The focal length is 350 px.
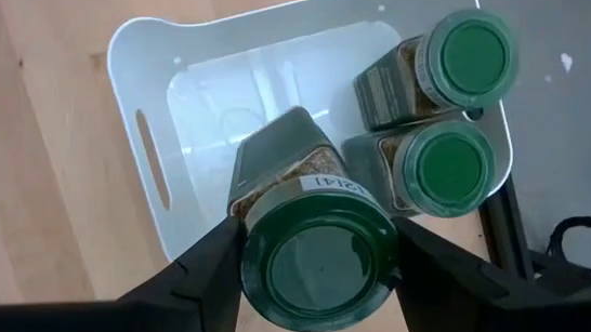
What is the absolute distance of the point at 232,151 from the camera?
0.257 meters

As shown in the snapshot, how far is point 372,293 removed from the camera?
0.311ft

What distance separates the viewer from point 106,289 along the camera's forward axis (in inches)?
9.89

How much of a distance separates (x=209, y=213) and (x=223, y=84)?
0.095 metres

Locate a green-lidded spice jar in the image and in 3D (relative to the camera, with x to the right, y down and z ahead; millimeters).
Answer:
(312,247), at (4, 21, 90)

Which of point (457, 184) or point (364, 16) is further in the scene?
point (364, 16)

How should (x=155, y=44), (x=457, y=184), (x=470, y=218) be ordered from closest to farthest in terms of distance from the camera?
(x=457, y=184), (x=155, y=44), (x=470, y=218)

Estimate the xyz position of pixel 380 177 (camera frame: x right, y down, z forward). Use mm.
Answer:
(45, 6, 189)

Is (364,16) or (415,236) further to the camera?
(364,16)

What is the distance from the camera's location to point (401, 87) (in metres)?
0.191

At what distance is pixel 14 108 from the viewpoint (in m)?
0.240

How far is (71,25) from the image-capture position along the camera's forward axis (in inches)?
9.57

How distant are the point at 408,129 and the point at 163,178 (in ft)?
0.487

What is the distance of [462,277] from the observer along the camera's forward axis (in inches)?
2.65

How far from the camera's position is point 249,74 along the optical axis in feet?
0.839

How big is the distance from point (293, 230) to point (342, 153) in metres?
0.174

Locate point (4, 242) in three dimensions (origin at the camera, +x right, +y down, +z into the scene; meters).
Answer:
(-0.208, 0.055, 0.242)

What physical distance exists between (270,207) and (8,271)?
0.259 meters
